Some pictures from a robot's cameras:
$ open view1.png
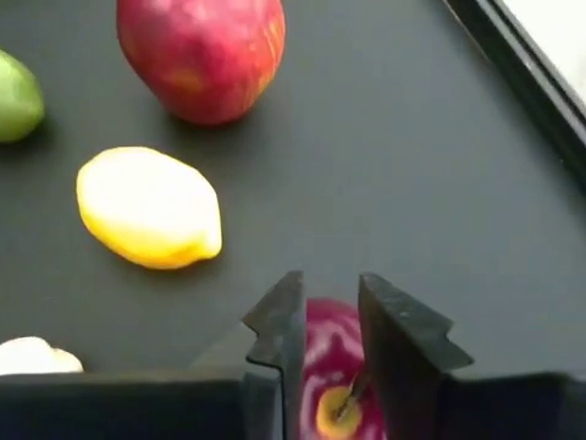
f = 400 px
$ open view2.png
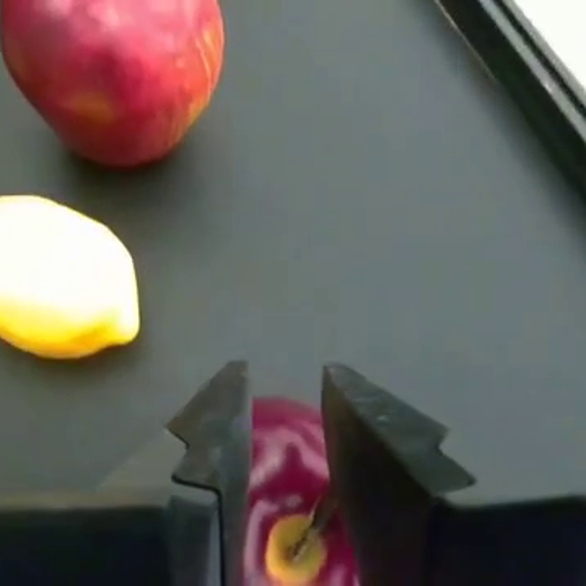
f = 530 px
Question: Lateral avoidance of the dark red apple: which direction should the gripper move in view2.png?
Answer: Right.

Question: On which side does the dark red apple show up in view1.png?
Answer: Left.

